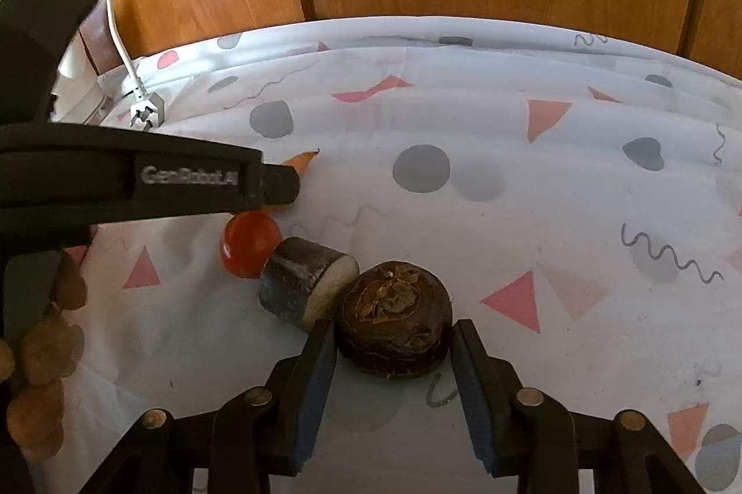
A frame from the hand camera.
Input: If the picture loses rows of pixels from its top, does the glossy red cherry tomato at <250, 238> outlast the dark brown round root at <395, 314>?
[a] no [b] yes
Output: [a] no
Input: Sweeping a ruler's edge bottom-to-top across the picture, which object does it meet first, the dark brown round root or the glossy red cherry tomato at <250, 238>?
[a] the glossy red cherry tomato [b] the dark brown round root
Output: [b] the dark brown round root
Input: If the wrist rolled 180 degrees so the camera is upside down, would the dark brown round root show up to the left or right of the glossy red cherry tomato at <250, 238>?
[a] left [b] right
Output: [a] left
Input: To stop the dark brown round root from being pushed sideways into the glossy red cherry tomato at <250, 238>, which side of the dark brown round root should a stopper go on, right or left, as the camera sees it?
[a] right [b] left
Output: [b] left
